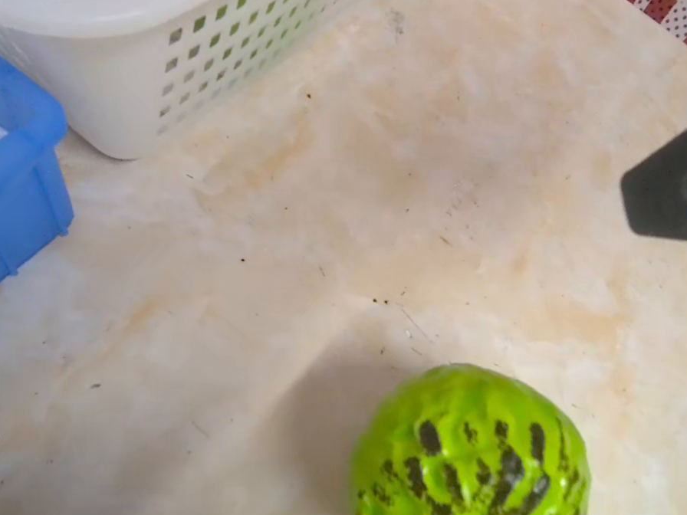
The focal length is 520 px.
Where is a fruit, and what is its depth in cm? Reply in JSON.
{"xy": [471, 467], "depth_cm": 13.9}
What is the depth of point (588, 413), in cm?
23.7
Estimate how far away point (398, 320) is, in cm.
23.3
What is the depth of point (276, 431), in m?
0.198
